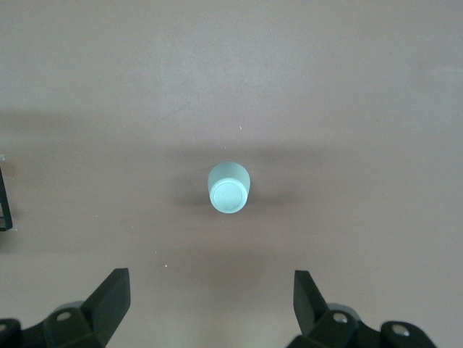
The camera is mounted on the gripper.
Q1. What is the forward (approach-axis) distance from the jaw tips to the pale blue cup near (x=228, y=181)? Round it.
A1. Something like 25 centimeters.

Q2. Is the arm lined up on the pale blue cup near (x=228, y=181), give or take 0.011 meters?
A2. No

